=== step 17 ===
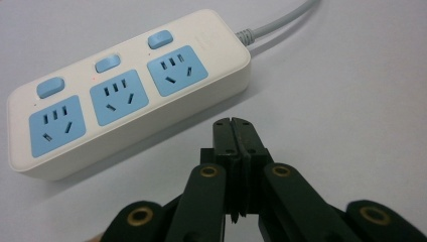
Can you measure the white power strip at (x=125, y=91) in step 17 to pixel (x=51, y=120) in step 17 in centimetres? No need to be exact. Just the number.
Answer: 5
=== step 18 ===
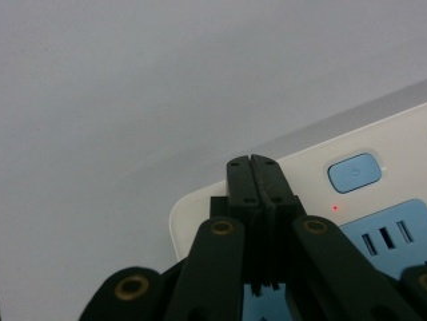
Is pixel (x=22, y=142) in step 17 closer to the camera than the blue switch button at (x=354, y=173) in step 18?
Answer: no
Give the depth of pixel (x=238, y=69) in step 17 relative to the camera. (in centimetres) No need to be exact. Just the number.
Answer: 15
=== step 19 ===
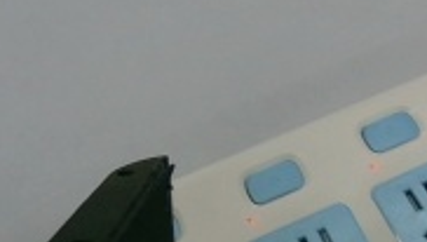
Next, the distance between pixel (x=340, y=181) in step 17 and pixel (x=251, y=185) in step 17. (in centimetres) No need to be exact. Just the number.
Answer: 9
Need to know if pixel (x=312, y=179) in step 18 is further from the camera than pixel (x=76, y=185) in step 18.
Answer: no
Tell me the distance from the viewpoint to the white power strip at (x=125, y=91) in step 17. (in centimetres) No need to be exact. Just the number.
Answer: 14
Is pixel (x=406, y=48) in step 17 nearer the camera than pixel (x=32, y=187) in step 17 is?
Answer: no
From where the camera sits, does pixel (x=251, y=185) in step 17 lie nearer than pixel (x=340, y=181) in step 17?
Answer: yes
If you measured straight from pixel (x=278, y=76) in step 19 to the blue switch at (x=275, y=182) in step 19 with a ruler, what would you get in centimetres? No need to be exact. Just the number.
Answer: 7
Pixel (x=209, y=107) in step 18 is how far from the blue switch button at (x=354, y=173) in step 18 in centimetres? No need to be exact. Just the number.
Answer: 8
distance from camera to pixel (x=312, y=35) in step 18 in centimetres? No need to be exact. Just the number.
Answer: 16
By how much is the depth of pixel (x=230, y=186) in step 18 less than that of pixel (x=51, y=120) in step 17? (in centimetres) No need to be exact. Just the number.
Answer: 5
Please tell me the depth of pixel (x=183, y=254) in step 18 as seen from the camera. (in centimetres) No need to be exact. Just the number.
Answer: 11
